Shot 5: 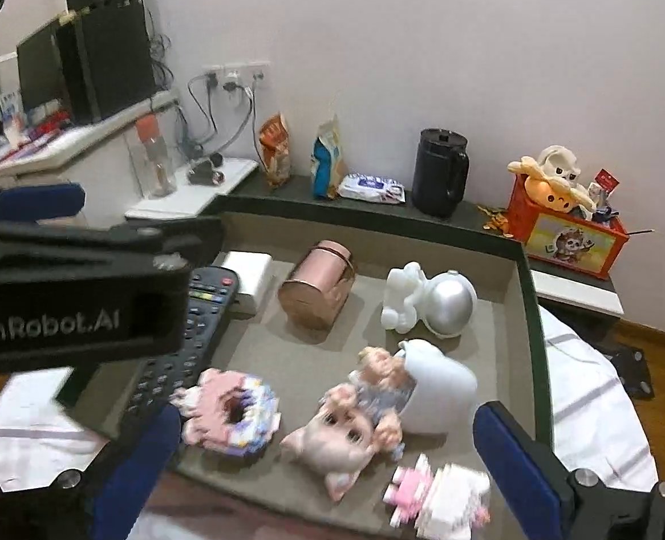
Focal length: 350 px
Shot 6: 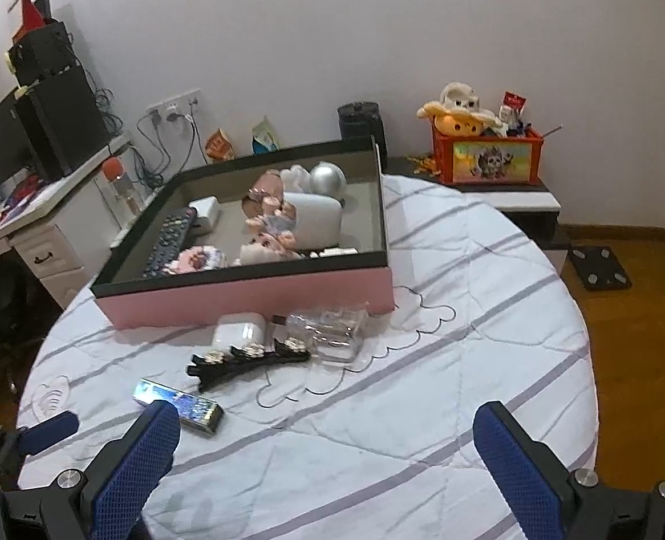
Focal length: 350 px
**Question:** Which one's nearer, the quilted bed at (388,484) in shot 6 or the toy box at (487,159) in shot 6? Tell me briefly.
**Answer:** It's the quilted bed.

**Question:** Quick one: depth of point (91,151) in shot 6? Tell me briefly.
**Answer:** Depth: 1010 millimeters.

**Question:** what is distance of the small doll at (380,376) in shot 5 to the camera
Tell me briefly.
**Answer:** The depth is 175 millimeters.

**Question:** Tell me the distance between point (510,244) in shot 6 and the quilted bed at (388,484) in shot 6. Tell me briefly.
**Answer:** I'd say 238 millimeters.

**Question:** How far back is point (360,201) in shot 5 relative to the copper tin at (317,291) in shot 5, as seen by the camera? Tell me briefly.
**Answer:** 777 millimeters.

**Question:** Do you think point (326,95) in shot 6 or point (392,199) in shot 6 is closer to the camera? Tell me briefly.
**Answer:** Point (392,199) in shot 6, by the look of it.

